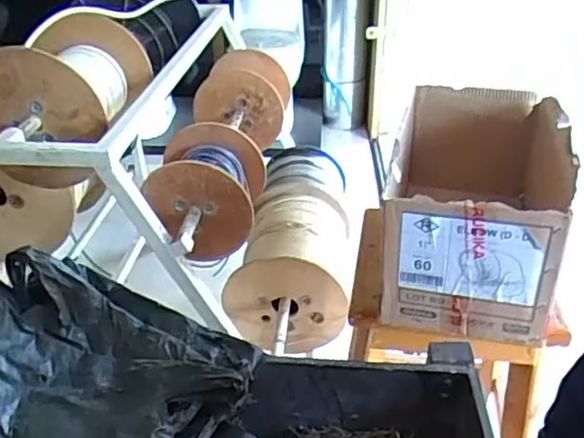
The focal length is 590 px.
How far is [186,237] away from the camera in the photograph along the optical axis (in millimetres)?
991

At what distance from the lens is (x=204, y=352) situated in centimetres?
61.7

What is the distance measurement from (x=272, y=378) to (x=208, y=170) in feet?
1.48

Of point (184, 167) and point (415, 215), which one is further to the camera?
point (184, 167)

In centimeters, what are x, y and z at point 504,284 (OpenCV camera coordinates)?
(26.8, 8.3, 73.7)

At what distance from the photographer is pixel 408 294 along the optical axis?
31.04 inches

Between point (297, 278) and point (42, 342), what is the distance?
78.3 cm

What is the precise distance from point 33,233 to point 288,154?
0.78 meters

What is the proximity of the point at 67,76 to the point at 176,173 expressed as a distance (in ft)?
0.81

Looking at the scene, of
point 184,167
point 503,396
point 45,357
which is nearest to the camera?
point 45,357

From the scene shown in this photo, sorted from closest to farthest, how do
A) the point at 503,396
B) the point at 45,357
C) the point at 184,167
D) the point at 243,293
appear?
the point at 45,357
the point at 503,396
the point at 184,167
the point at 243,293

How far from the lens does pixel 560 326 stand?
0.84 metres

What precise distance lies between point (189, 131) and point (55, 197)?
1.120 feet

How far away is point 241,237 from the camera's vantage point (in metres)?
1.11

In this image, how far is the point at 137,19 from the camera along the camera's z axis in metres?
1.33

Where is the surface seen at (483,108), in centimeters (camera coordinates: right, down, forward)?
(36.2, -20.8, 110.2)

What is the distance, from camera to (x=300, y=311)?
4.638 feet

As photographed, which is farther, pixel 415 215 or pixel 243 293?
pixel 243 293

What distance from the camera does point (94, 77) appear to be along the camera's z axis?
123.7 cm

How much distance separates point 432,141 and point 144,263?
130.1 cm

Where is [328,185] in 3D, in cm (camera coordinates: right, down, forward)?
(11.2, -10.3, 180.5)

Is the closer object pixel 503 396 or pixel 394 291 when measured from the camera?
pixel 394 291

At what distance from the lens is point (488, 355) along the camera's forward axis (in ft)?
2.92
